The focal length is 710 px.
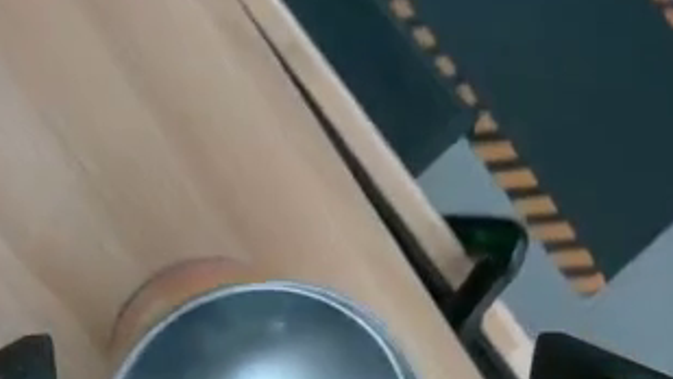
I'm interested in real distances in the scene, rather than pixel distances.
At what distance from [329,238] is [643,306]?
140.4 cm

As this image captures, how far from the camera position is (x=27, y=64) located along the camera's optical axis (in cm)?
22.3

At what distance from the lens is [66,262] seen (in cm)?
22.2

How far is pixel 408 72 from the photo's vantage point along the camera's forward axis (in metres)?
0.83

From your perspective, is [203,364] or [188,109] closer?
[203,364]

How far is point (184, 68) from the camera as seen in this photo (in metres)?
0.24

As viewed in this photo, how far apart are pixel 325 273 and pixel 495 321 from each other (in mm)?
205

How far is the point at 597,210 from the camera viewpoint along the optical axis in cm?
147.4

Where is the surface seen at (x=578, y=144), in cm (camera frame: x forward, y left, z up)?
(147.1, -46.4, 8.3)

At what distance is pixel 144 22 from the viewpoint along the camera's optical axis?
23.5 centimetres

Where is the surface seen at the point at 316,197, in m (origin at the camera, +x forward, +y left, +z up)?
(0.247, 0.007, -0.003)

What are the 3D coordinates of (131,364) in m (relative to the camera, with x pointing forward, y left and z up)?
(0.133, 0.040, -0.034)

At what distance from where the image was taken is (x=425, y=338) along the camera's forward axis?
25.7 cm

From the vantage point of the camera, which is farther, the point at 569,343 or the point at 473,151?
the point at 473,151

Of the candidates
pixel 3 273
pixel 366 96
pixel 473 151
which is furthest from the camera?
pixel 473 151

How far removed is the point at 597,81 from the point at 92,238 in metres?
1.42

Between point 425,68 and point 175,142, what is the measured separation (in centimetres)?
63.5

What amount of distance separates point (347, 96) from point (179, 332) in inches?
11.01

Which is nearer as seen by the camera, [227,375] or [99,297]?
[227,375]

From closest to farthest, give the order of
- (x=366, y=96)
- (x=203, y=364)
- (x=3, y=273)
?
(x=203, y=364) < (x=3, y=273) < (x=366, y=96)

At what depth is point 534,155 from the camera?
1440 millimetres

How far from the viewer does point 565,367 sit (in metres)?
0.10

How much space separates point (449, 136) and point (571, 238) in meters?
0.71
